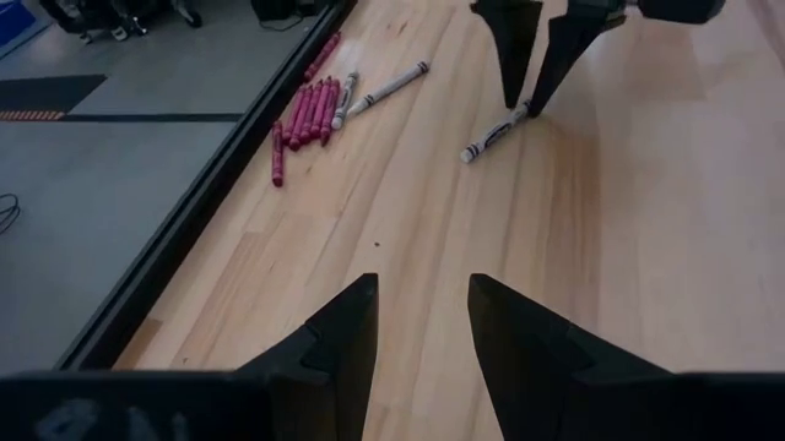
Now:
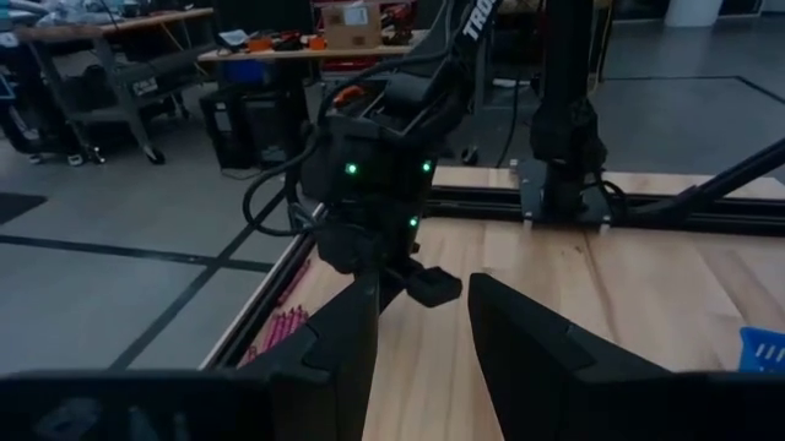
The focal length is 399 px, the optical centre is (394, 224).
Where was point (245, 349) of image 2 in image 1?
[271, 125]
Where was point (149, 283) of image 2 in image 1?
[212, 144]
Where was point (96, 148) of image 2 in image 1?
[135, 18]
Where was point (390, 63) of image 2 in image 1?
moved
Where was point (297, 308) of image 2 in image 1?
[326, 78]
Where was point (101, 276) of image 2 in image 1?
[169, 142]
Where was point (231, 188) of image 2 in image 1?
[273, 40]
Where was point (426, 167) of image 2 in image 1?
moved
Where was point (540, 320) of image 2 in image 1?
on the gripper
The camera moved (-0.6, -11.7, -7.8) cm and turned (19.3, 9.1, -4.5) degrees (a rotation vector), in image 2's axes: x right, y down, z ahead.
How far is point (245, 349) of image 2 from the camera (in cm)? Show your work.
Match in image 1: (271, 125)
Lens distortion: small
Corrected for the turn = (271, 125) rotated by (-19.3, -9.1, 4.5) degrees = (205, 248)
Shift in y = 248 − 349 = -101 px
Pixels from centre = 248 − 224 = 24 px
Depth = (focal length × move down − pixels from centre × move ahead) / shift = (399 × (-11.7) − 24 × (-7.8)) / (-101) = (-4668.3 − (-187.2)) / (-101) = -4481.1 / (-101) = 44.4 cm
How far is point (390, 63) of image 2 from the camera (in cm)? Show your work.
Match in image 1: it moved, so can't triangulate
Estimated depth ≈ 36.9 cm
